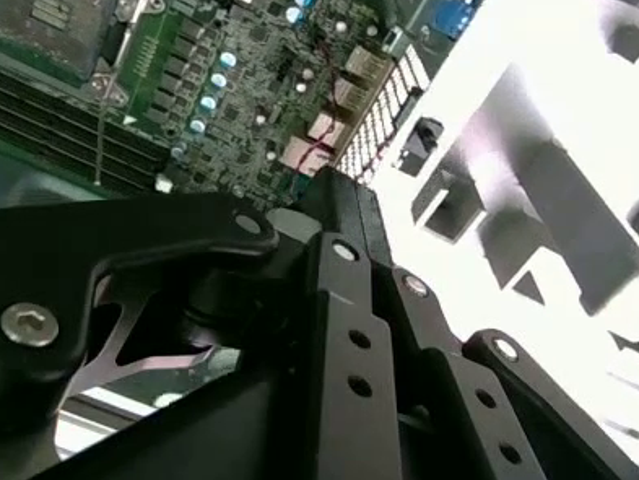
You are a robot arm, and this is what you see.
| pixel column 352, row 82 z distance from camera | 33 cm. |
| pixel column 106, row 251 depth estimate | 9 cm. |
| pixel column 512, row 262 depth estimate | 39 cm. |
